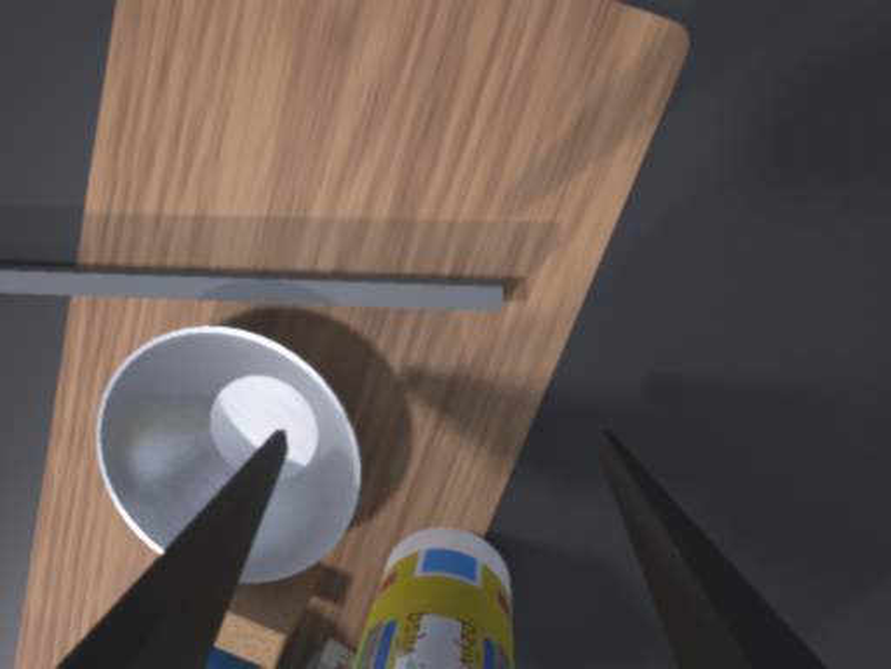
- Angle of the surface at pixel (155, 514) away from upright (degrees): 30
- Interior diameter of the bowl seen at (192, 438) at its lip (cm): 10.0
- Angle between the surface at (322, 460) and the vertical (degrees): 51
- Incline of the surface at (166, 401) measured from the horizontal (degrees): 45
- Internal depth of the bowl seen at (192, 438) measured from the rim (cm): 3.0
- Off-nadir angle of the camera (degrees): 14
